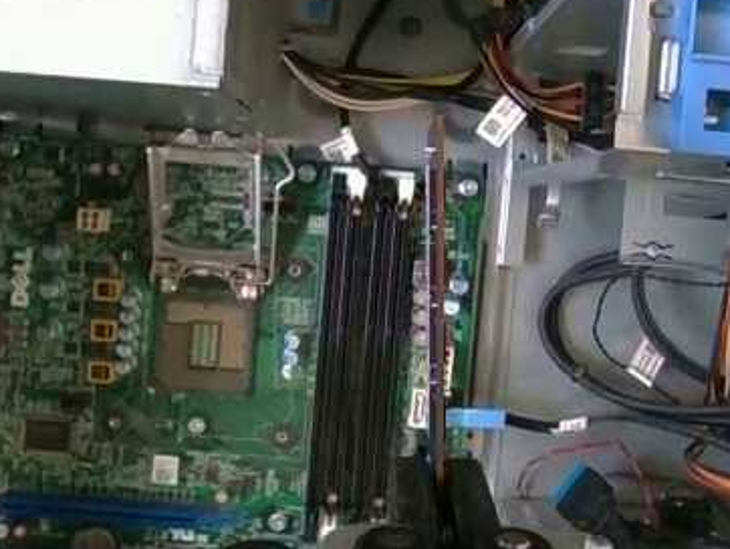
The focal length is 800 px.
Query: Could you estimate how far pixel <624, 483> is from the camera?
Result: 36.8 cm
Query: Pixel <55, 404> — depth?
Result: 36.2 cm
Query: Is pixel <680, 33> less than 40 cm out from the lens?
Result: Yep
